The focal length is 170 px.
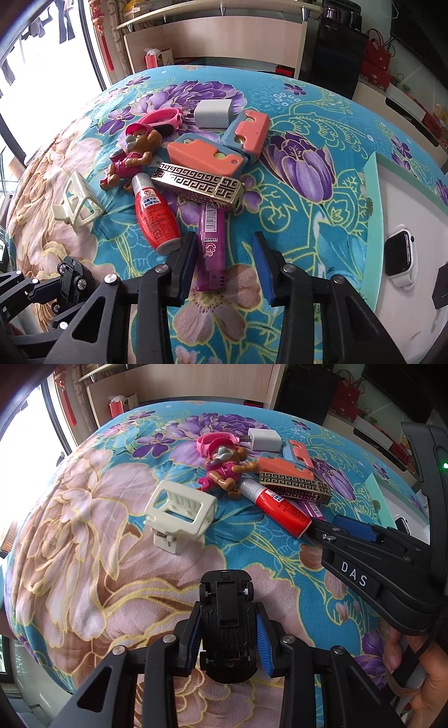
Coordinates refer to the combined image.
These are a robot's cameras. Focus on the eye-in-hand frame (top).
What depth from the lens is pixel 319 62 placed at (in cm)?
74.3

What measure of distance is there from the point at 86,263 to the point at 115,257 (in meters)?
0.04

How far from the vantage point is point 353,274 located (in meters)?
0.10

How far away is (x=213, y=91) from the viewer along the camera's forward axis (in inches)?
10.16

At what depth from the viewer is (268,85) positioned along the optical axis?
0.866ft

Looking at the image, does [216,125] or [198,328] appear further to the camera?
[216,125]

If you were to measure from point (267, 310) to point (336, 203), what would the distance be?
113 mm

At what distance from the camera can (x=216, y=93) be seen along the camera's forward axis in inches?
9.94

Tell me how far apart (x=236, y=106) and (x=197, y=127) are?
7.2 centimetres

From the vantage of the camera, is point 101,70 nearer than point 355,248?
No

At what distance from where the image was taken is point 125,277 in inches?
4.18

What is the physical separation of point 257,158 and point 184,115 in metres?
0.13

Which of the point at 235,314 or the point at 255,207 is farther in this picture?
the point at 255,207

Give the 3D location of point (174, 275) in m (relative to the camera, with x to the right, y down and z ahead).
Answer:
(-0.023, 0.040, 0.074)

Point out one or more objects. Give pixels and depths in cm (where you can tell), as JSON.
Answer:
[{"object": "red bottle", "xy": [156, 214], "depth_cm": 11.8}, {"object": "purple lighter", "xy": [212, 246], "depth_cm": 11.4}, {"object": "white tray", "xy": [372, 196]}, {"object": "smartwatch", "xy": [400, 260]}, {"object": "gold patterned case", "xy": [198, 186], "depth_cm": 12.5}]

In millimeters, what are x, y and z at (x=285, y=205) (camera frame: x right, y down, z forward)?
(53, 11, 140)

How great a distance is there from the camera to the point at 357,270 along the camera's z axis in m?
0.10

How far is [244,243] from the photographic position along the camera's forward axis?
12.3cm
